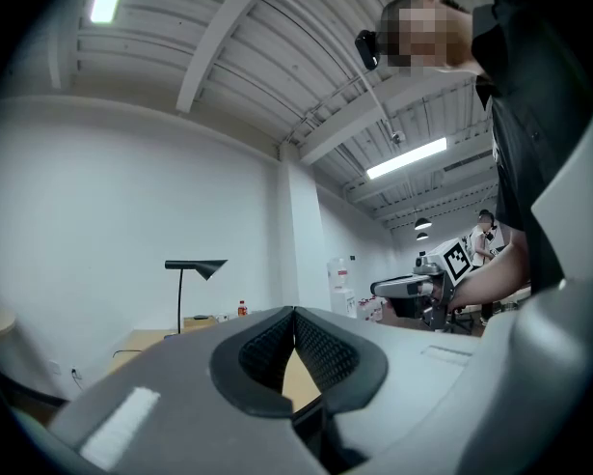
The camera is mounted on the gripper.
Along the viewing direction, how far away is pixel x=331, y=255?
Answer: roughly 2408 millimeters
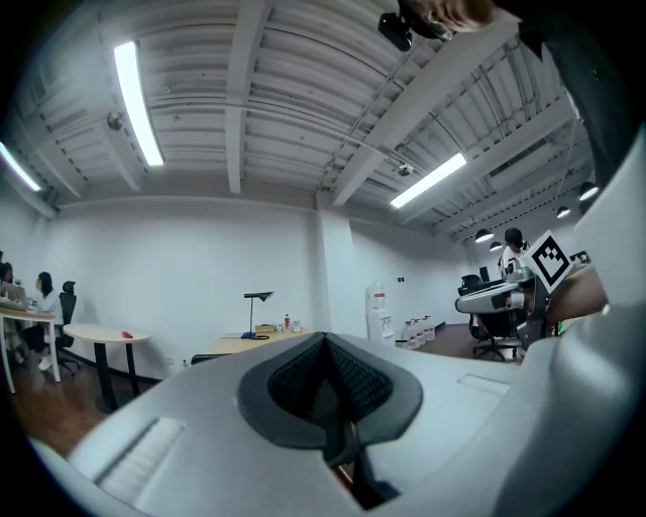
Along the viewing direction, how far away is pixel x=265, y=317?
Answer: roughly 1918 millimeters
